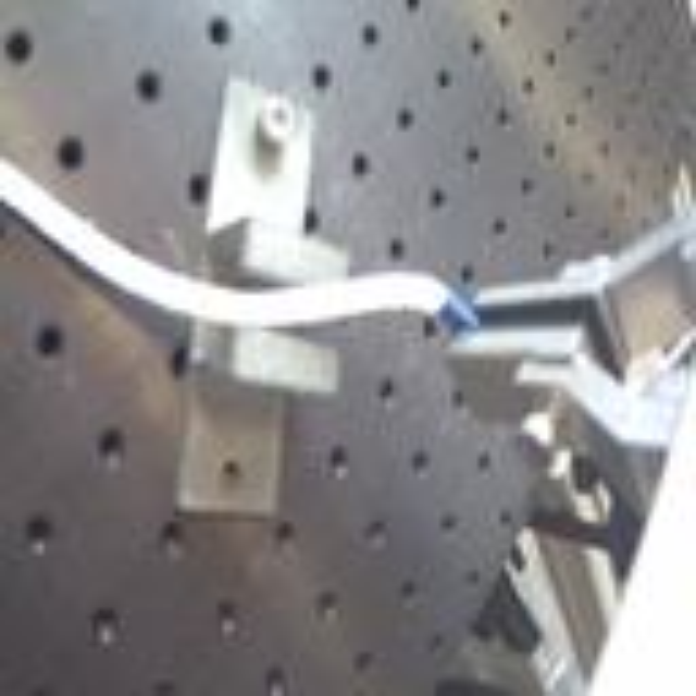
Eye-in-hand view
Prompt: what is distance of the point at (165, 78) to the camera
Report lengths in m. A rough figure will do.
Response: 0.13 m

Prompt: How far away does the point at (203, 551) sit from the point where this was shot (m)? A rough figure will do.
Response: 0.14 m

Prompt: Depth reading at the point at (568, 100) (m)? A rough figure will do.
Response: 0.24 m

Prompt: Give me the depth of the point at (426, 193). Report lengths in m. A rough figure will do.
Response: 0.19 m

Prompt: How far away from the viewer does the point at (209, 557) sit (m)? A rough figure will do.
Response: 0.14 m

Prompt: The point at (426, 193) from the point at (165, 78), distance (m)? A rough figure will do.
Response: 0.09 m

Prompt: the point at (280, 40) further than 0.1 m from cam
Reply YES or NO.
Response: YES

